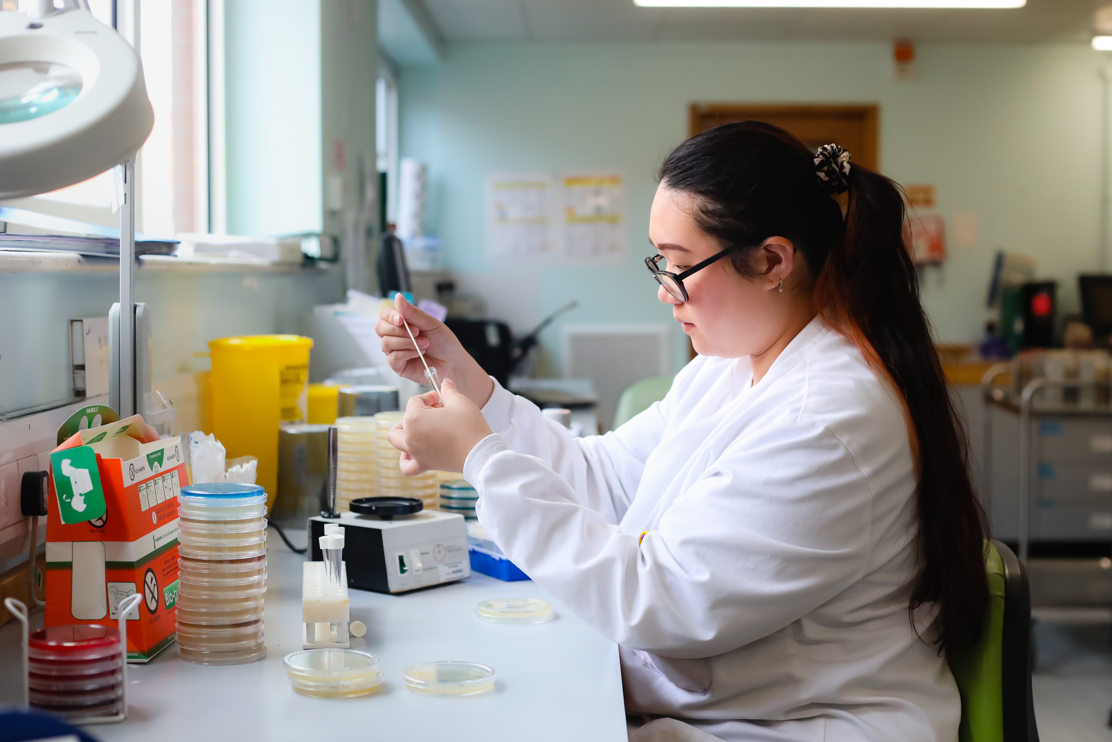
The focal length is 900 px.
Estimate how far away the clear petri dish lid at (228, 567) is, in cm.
95.0
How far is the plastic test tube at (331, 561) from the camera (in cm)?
100.6
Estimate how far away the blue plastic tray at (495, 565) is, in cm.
129.3
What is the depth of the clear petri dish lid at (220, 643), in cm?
95.4
